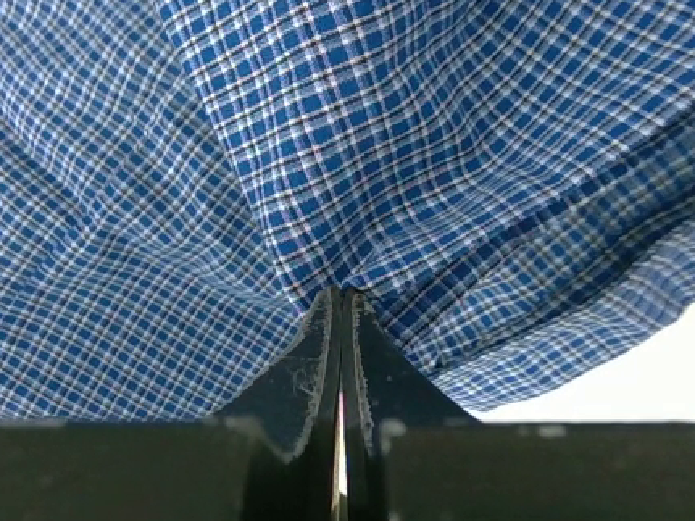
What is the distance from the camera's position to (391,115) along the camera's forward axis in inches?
6.71

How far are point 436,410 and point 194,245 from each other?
0.168 meters

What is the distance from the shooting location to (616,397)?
0.255 m

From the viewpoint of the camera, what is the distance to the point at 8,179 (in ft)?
0.766

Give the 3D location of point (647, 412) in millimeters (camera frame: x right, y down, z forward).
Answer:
(121, 61, 255)

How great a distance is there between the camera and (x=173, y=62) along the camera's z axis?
0.703 feet

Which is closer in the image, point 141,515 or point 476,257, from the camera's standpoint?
point 141,515

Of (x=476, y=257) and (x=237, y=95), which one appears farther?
(x=476, y=257)

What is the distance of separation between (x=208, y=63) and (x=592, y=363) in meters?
0.162

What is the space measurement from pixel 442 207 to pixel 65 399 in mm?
166

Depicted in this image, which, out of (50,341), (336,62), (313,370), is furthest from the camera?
(50,341)

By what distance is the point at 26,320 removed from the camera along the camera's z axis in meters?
0.243

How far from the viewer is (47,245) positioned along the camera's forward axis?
9.25 inches

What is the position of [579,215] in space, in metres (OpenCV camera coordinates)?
(0.076, -0.015, 0.205)

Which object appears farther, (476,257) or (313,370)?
(476,257)

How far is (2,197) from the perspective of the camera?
0.766 ft

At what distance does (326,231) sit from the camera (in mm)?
178

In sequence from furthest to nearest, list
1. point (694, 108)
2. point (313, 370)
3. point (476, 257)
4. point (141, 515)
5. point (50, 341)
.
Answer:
point (50, 341) → point (476, 257) → point (694, 108) → point (313, 370) → point (141, 515)

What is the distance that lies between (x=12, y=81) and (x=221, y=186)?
0.092 m

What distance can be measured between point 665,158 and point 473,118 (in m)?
0.060

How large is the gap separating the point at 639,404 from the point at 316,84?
187 mm

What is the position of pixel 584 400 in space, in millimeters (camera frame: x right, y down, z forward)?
(97, 57, 259)

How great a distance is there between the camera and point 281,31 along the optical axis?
0.509ft
